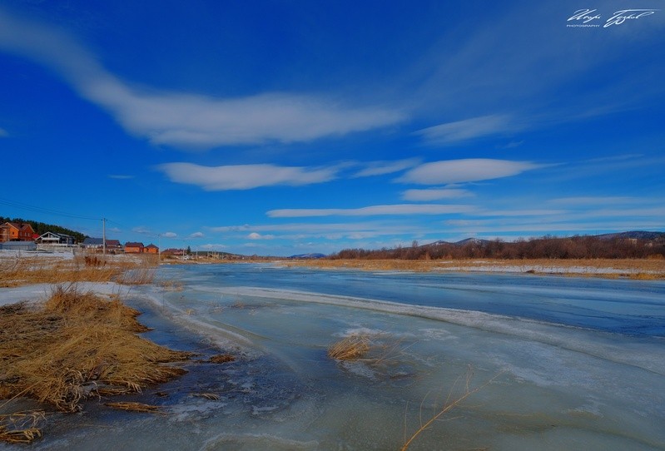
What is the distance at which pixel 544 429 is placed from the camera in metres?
3.36

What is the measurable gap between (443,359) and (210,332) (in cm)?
454

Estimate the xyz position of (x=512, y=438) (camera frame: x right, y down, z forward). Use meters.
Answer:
(1.53, 1.81, 3.20)

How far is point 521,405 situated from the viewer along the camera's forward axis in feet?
12.7

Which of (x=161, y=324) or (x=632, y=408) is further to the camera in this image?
(x=161, y=324)

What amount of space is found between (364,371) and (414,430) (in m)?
1.79

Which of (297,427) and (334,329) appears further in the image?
(334,329)

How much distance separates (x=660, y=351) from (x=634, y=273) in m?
24.7

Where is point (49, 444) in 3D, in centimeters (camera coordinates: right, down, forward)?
(-222, 172, 295)

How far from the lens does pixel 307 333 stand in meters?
7.59

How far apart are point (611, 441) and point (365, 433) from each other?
6.69ft

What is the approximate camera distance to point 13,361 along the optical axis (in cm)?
471

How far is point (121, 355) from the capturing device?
4.96 metres

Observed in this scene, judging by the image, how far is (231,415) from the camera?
3.62 meters

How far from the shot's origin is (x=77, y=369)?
174 inches

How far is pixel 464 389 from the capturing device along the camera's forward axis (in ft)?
14.3

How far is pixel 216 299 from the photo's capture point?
1284cm

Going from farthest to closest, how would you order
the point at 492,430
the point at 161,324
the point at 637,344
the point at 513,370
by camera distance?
the point at 161,324 > the point at 637,344 > the point at 513,370 > the point at 492,430

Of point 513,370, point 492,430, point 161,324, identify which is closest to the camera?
point 492,430

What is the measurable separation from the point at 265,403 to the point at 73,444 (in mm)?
1674

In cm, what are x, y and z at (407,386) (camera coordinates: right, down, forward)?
(90, 193, 449)

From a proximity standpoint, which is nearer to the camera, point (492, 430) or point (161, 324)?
point (492, 430)

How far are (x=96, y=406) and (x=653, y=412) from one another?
5518 millimetres
